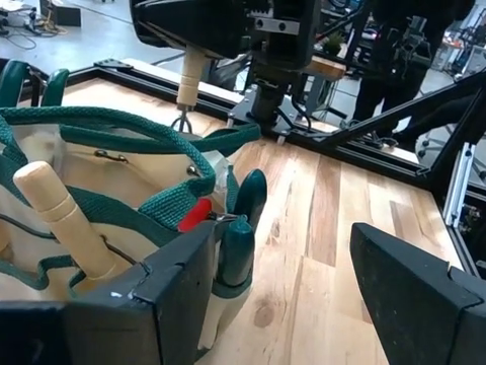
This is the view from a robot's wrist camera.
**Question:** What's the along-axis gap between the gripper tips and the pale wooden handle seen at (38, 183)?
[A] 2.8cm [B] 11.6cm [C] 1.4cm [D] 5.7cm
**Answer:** [A] 2.8cm

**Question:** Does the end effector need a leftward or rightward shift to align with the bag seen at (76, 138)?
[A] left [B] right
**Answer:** [A] left

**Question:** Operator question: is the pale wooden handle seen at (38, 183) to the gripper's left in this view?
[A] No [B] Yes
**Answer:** [B] Yes

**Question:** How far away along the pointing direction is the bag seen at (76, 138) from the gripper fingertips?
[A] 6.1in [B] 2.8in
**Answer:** [B] 2.8in

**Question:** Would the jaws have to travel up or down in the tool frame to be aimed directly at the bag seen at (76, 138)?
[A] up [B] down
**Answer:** [A] up

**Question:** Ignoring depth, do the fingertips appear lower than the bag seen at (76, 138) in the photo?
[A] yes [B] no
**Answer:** [A] yes

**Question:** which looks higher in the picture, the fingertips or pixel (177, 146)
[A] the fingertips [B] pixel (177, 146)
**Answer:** [B] pixel (177, 146)

